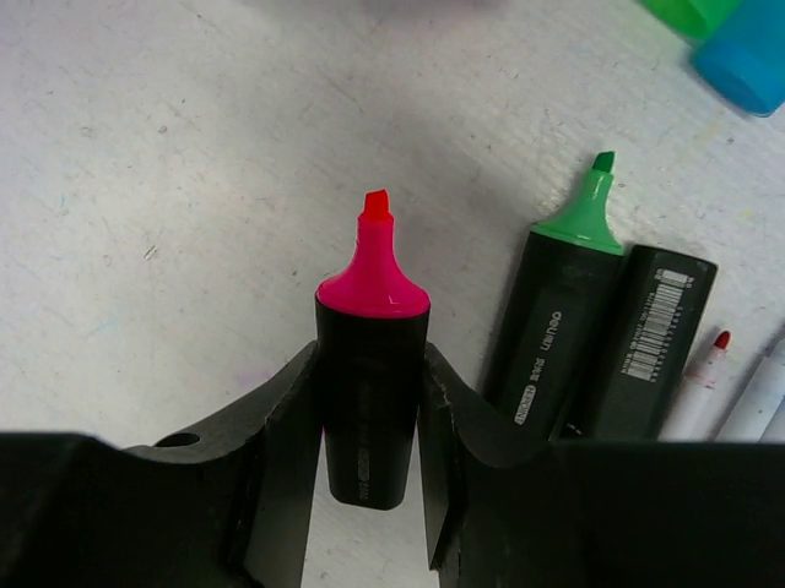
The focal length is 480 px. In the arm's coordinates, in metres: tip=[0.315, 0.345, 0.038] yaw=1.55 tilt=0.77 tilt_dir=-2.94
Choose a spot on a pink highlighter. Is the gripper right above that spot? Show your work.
Pink highlighter: pixel (372, 309)
Where the gripper would land: (372, 354)
Error right in the picture ≈ 0.007 m
Error up in the picture ≈ 0.018 m
Picture right, in the arm's axes = (cos(yaw), sin(yaw)) = (cos(1.55), sin(1.55)) = (0.021, 1.000)
Picture up, in the arm's axes = (-sin(yaw), cos(yaw)) = (-1.000, 0.021)
Move = error right · picture right + error up · picture up = 0.007 · (0.021, 1.000) + 0.018 · (-1.000, 0.021) = (-0.018, 0.007) m
Target = tip + move = (0.315, 0.345) + (-0.018, 0.007) = (0.297, 0.352) m
Length of the move = √((-0.018)² + 0.007²) = 0.019 m
Lined up (within 0.02 m)? 0.019 < 0.02, so yes
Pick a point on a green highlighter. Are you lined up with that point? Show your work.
Green highlighter: pixel (570, 262)
Where the gripper would land: (372, 354)
Error right in the picture ≈ 0.057 m
Error up in the picture ≈ 0.029 m
Picture right, in the arm's axes = (cos(yaw), sin(yaw)) = (cos(1.55), sin(1.55)) = (0.021, 1.000)
Picture up, in the arm's axes = (-sin(yaw), cos(yaw)) = (-1.000, 0.021)
Move = error right · picture right + error up · picture up = 0.057 · (0.021, 1.000) + 0.029 · (-1.000, 0.021) = (-0.028, 0.058) m
Target = tip + move = (0.315, 0.345) + (-0.028, 0.058) = (0.287, 0.403) m
Length of the move = √((-0.028)² + 0.058²) = 0.064 m
Lined up (within 0.02 m)? 0.064 ≥ 0.02, so no
